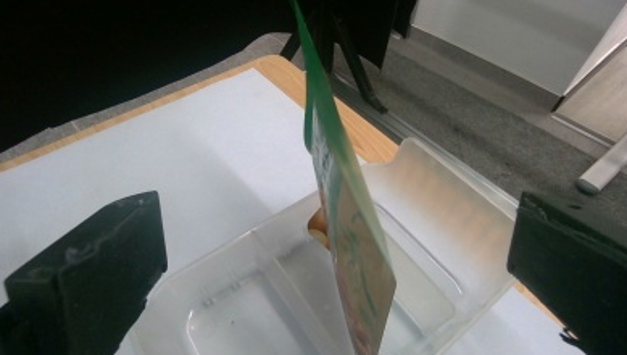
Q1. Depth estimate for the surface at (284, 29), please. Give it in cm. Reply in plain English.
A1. The camera is separated from the surface at (284, 29) by 168.8 cm.

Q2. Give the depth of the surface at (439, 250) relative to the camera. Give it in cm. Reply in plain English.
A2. From where the picture was taken, the surface at (439, 250) is about 30.8 cm away.

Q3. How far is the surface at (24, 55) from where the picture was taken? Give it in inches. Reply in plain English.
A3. From the viewpoint of this photo, the surface at (24, 55) is 42.1 in away.

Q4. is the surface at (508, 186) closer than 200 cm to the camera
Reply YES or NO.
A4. YES

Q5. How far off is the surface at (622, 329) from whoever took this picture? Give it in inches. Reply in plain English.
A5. In this image, the depth of the surface at (622, 329) is roughly 2.5 in.

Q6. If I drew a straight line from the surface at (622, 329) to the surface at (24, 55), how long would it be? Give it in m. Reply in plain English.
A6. The vector from the surface at (622, 329) to the surface at (24, 55) has a length of 1.447 m.

